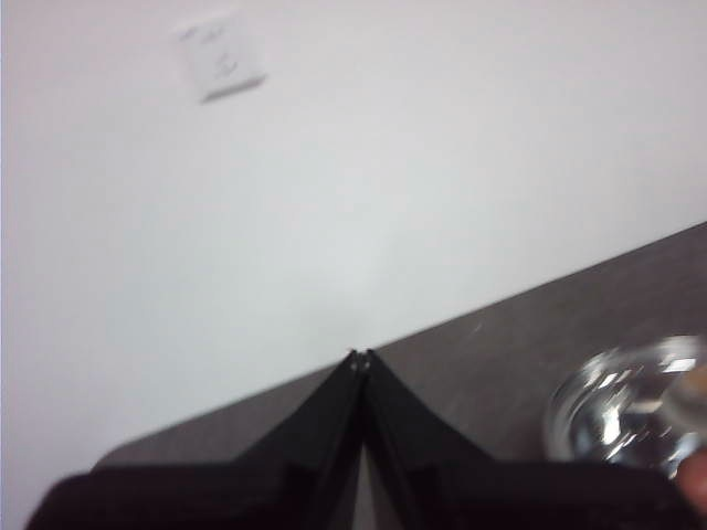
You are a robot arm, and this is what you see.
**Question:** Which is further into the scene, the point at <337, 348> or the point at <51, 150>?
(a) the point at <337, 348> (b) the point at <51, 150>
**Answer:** a

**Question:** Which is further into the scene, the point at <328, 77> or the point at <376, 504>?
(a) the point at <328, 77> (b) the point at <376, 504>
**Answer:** a

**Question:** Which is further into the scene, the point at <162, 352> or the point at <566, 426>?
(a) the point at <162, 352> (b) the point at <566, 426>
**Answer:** a

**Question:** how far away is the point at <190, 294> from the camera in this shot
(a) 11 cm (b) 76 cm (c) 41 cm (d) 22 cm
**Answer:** b

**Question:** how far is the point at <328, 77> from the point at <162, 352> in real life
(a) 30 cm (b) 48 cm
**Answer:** b

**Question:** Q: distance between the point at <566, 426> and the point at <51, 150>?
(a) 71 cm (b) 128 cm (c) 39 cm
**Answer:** a

